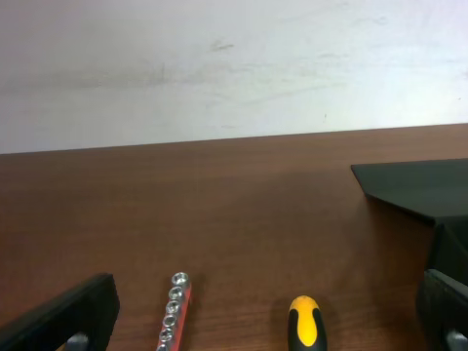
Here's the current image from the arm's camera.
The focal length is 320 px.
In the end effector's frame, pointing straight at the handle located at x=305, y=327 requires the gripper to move down.
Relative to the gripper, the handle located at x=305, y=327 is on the right.
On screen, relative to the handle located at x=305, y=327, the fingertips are higher.
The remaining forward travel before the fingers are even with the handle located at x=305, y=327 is 0.09 m.
